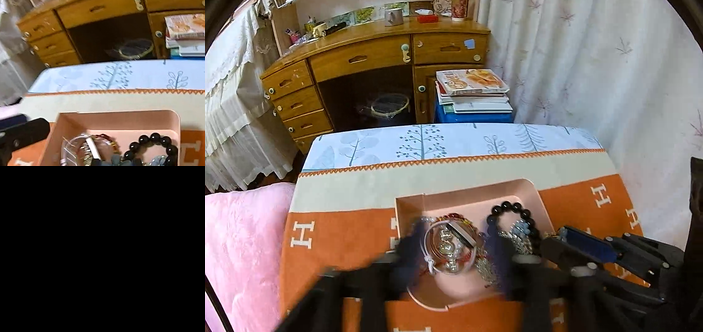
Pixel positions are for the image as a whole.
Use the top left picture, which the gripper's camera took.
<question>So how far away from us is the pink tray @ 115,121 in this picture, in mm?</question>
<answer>That's 249 millimeters.</answer>
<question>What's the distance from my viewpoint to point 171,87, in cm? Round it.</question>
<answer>Point 171,87 sits about 29 centimeters away.</answer>
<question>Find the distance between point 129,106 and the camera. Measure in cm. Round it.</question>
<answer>About 29 centimeters from the camera.</answer>
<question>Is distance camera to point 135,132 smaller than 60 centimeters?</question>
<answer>Yes</answer>
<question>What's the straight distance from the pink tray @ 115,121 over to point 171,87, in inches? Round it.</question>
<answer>I'd say 5 inches.</answer>
